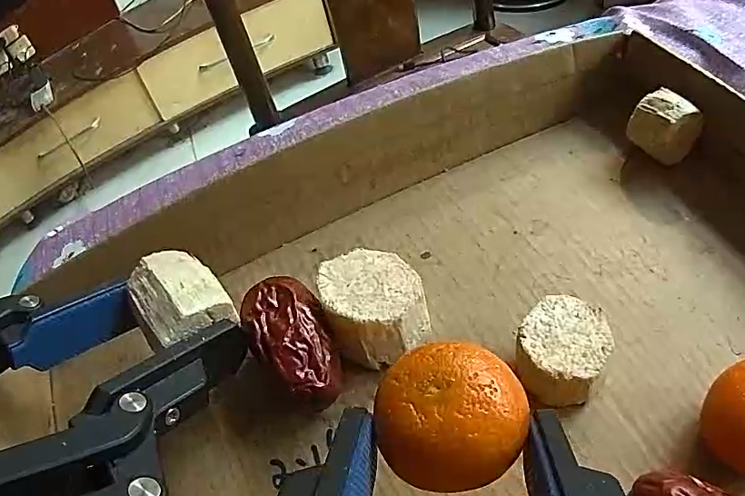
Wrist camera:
Q: how wide the orange at (450, 412) is? Reply in plain English.
A: Side to side, the width of the orange at (450, 412) is about 3.2 centimeters.
